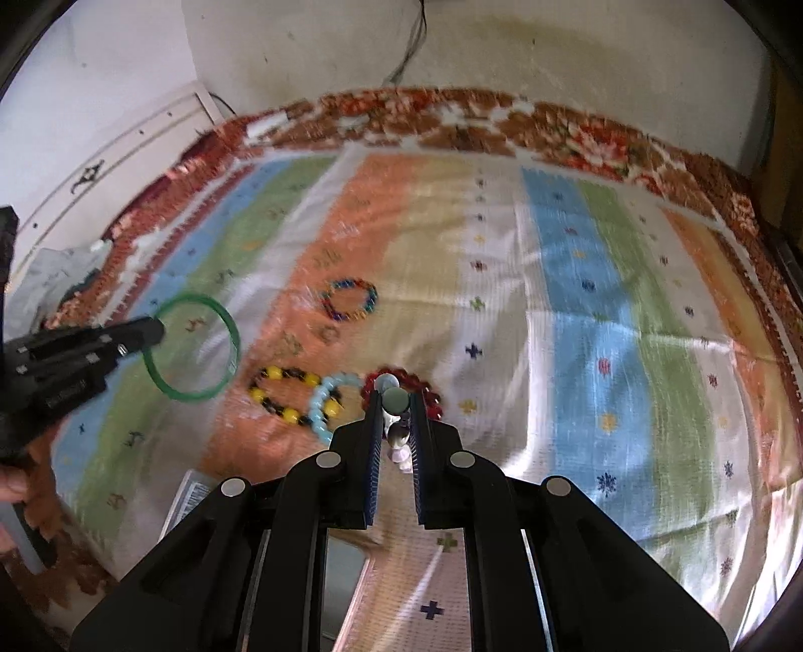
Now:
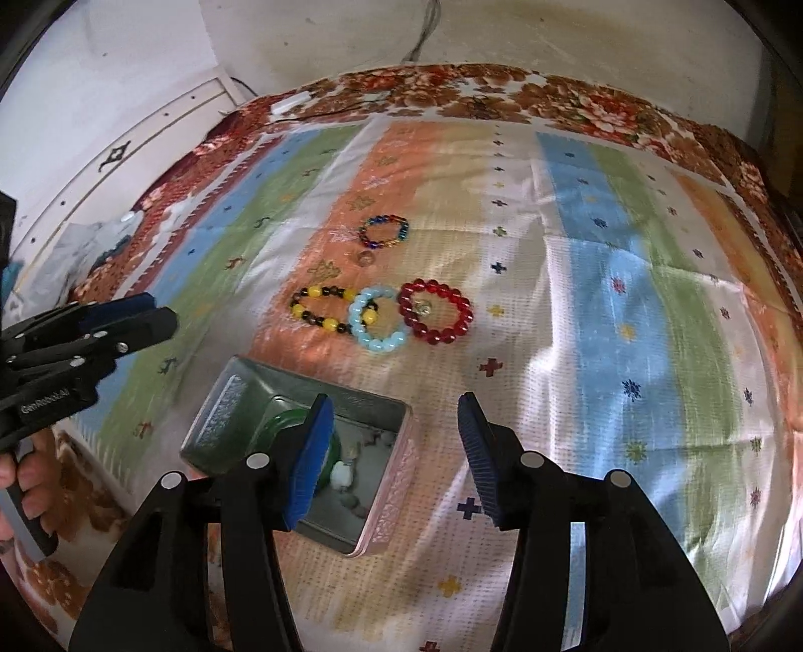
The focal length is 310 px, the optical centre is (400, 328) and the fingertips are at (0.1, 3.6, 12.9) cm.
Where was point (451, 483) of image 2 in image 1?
[415, 589]
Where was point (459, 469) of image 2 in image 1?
[423, 576]
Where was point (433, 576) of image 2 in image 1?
out of view
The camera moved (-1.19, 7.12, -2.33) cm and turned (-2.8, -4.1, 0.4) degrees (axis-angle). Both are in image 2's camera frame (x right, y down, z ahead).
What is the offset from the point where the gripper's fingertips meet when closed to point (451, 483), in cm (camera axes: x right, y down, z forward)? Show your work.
Same point in image 1: (415, 589)
Lens distortion: too large to triangulate
Depth ≈ 19.5 cm
Right of the camera ≈ 3.6 cm
Down from the camera ≈ 10.9 cm
Offset = (right, down, depth) - fingertips = (3.6, 10.9, 19.5) - (0.1, 3.6, 12.9) = (3.5, 7.3, 6.6) cm
Between the fingers? no
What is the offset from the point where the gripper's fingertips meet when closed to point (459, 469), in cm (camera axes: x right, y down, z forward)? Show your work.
Same point in image 1: (423, 576)
Lens distortion: too large to triangulate
Depth ≈ 20.0 cm
Right of the camera ≈ 4.2 cm
Down from the camera ≈ 10.0 cm
Offset = (right, down, depth) - fingertips = (4.2, 10.0, 20.0) - (0.1, 3.6, 12.9) = (4.1, 6.4, 7.1) cm
Between the fingers? no
